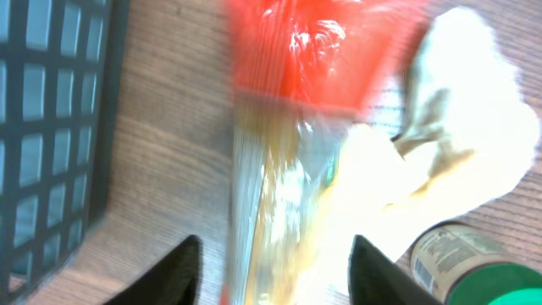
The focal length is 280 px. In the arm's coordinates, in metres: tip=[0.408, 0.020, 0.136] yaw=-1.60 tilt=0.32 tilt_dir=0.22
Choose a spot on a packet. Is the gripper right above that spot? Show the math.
Packet: at (288, 170)
Spot straight below the gripper: (283, 172)
Offset right in the image: about 0.004 m
Offset up in the image: about 0.001 m
Image right, in the arm's axes = (cos(yaw), sin(yaw)) = (cos(-1.60), sin(-1.60)) = (-0.029, -1.000)
Image up, in the arm's axes = (-sin(yaw), cos(yaw)) = (1.000, -0.029)
Move = offset right * image right + offset up * image up = 0.004 * (-0.029, -1.000) + 0.001 * (1.000, -0.029) = (0.001, -0.004) m
Goal = tip + move = (0.408, 0.020) + (0.001, -0.004) = (0.409, 0.016) m
Distance to move = sqrt(0.001^2 + (-0.004)^2) = 0.004 m
Lined up (within 0.02 m)? 0.004 < 0.02, so yes
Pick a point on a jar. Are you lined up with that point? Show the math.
Jar: at (466, 263)
Spot straight below the gripper: (283, 172)
Offset right in the image: about 0.123 m
Offset up in the image: about -0.049 m
Image right, in the arm's axes = (cos(yaw), sin(yaw)) = (cos(-1.60), sin(-1.60)) = (-0.029, -1.000)
Image up, in the arm's axes = (-sin(yaw), cos(yaw)) = (1.000, -0.029)
Move = offset right * image right + offset up * image up = 0.123 * (-0.029, -1.000) + (-0.049) * (1.000, -0.029) = (-0.053, -0.122) m
Goal = tip + move = (0.408, 0.020) + (-0.053, -0.122) = (0.355, -0.102) m
Distance to move = sqrt((-0.053)^2 + (-0.122)^2) = 0.133 m
Lined up (within 0.02 m)? 0.133 >= 0.02, so no
